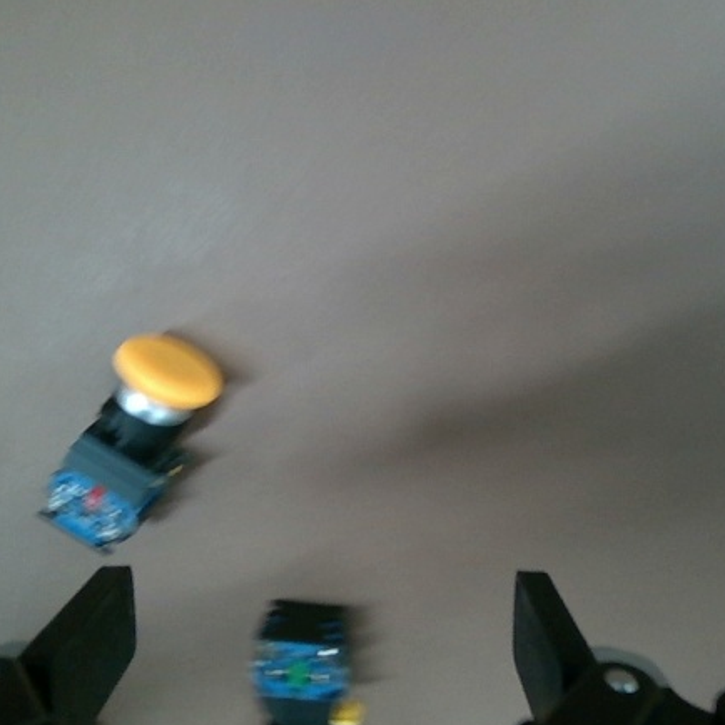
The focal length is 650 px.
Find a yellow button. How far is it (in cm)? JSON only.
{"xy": [159, 366], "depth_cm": 23.6}
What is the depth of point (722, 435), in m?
0.247
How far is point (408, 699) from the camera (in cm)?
28.0
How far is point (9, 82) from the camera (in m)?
0.246
